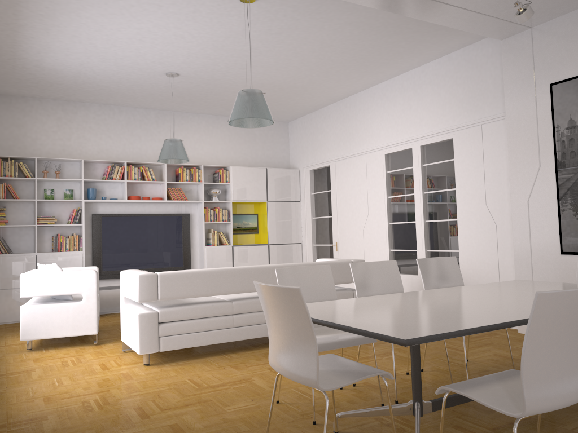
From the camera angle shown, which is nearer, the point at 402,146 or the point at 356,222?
the point at 402,146

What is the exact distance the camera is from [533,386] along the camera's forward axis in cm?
187

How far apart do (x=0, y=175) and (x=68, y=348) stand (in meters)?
3.42

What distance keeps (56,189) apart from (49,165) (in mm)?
393

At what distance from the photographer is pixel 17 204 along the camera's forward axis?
774 cm

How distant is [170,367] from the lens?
179 inches

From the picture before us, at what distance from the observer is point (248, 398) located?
360 cm

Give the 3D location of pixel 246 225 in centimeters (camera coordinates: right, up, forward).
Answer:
(-82, -37, 963)

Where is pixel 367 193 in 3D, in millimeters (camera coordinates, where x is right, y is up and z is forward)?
(1277, 201, 8117)

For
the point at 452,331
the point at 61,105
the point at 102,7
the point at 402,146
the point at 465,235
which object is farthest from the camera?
the point at 61,105

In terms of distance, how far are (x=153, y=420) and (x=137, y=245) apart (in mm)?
5618

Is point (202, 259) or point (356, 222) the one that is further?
point (202, 259)

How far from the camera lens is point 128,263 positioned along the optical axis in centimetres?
843

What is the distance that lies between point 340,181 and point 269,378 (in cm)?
514

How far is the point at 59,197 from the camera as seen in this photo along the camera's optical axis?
805 centimetres

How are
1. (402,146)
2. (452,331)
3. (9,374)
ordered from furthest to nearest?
(402,146), (9,374), (452,331)

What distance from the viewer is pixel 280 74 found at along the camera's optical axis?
23.9ft

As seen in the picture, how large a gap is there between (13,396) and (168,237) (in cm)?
505

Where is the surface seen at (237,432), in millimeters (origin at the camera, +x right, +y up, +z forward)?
(-303, -1346, 2968)

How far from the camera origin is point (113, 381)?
4123 mm

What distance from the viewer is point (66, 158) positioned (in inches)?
310

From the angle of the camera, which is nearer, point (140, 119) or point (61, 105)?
point (61, 105)

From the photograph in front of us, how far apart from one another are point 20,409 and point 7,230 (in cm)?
490
